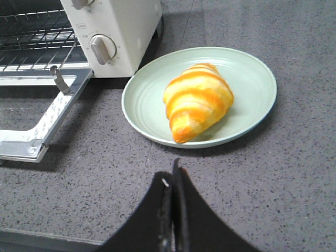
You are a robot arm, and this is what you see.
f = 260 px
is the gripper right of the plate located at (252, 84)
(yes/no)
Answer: no
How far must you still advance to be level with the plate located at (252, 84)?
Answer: 244 mm
